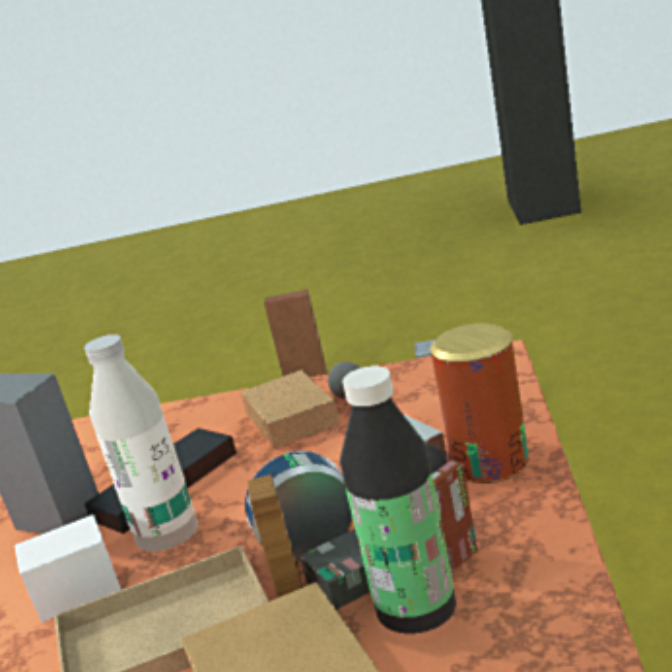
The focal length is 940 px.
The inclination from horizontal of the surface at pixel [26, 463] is 90 degrees.
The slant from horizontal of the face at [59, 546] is 2 degrees.
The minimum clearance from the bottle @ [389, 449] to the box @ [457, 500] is 1.1cm.
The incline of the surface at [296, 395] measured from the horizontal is 0 degrees.
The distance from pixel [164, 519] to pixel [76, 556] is 8.6cm.
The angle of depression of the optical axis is 22 degrees.
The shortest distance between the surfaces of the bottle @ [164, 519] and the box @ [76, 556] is 2.8cm.
